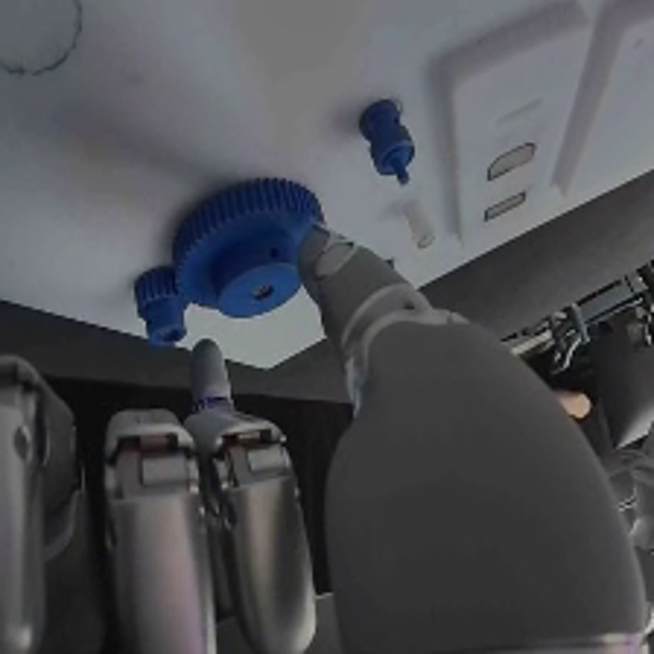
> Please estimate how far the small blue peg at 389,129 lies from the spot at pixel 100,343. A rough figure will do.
roughly 15 centimetres
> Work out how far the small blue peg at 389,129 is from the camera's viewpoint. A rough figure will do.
roughly 11 centimetres
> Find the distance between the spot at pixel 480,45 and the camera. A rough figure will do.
roughly 10 centimetres
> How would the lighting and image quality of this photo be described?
Dim lighting, somewhat soft and low in detail
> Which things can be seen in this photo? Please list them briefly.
Robotic fingers, blue gears, a small blue part, a pale surface
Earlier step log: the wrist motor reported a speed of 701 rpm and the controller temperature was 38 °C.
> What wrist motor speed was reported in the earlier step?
The wrist motor reported a speed of 701 rpm.
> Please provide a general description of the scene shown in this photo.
A grey robotic hand with metallic fingers reaches toward a pale surface that appears tilted in the view. Blue toothed parts and another small blue part are on the surface, and a thumb-like digit is at the edge of the biggest one. Dark areas and some mechanical items are visible in the background.
